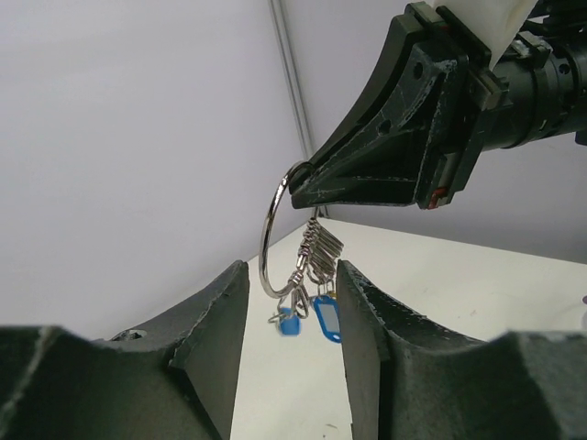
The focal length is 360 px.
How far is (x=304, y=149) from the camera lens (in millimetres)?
1036

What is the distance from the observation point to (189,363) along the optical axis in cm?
6.4

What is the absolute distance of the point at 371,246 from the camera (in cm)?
84.1

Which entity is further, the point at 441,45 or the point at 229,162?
the point at 229,162

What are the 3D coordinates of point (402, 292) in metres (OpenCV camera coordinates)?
(0.201, 0.128, 0.665)

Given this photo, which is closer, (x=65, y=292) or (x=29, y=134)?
(x=29, y=134)

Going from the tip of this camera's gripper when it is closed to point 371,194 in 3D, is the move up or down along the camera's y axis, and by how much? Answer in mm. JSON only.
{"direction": "up", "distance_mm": 37}

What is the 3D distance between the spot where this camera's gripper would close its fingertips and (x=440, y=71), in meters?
0.109

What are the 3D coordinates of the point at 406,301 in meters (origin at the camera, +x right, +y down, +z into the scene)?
(0.202, 0.139, 0.642)

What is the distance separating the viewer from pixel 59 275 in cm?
65.9

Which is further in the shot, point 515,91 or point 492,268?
point 492,268

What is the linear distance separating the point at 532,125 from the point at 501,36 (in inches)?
2.44

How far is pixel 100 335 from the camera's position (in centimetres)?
72.3

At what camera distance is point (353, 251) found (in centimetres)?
83.9

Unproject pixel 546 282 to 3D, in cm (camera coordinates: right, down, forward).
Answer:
(42.3, 9.9, 59.6)

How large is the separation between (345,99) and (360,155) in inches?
28.87

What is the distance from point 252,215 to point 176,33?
450 millimetres

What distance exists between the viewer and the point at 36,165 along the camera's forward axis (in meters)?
0.612

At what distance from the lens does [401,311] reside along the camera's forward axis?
93 mm

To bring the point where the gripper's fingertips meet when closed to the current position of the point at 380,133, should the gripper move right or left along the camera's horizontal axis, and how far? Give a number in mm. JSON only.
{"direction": "right", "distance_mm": 47}

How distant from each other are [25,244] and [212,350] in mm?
697

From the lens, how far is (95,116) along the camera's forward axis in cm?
66.4

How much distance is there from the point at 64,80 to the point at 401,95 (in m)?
0.660

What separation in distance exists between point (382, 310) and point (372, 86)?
0.504 feet

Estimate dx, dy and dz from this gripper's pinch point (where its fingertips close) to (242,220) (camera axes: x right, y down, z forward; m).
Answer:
(-0.132, -0.026, 0.777)

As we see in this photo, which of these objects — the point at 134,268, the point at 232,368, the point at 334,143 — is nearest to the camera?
the point at 232,368

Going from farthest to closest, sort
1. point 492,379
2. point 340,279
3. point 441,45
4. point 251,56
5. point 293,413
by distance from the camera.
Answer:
point 251,56, point 293,413, point 441,45, point 340,279, point 492,379
